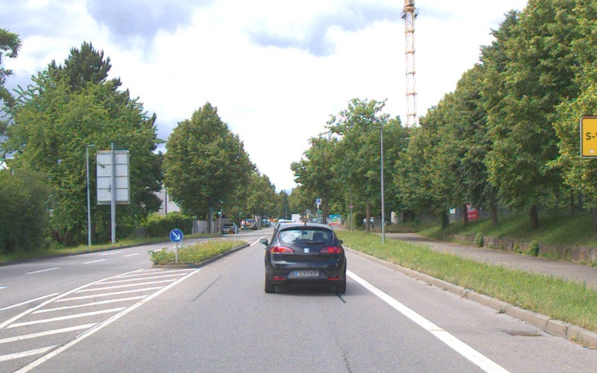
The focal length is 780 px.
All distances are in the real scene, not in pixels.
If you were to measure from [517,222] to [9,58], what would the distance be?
31.4m

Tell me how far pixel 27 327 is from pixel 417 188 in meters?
49.4

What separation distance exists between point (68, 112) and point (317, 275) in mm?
46549

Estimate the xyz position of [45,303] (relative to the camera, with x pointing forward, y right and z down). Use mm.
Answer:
(14043, -4582, 2024)

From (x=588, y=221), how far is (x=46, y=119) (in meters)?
39.8

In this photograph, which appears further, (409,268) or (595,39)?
(595,39)

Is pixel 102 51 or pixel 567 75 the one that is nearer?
pixel 567 75

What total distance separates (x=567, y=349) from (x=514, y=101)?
24929mm

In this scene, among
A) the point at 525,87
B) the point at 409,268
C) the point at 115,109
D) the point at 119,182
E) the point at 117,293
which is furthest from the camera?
the point at 115,109

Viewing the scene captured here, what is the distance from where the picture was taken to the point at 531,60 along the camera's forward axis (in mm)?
33203

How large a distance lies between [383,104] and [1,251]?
131 feet

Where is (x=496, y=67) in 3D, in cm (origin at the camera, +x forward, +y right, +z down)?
(4229, 1063, -609)

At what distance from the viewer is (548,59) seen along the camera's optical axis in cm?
3234

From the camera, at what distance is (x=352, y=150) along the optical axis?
2503 inches

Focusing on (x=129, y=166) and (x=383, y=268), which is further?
(x=129, y=166)

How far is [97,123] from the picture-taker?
56921mm

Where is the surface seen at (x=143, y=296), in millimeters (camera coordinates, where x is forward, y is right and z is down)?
(15139, -3016, 2058)

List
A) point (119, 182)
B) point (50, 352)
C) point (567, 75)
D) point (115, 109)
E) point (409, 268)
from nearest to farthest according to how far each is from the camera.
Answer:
point (50, 352), point (409, 268), point (567, 75), point (119, 182), point (115, 109)

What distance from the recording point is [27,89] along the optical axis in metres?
60.2

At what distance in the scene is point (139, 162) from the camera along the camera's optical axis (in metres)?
60.5

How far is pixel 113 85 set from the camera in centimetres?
6327

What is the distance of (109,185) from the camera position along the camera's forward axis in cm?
5336

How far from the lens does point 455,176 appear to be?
4294 cm
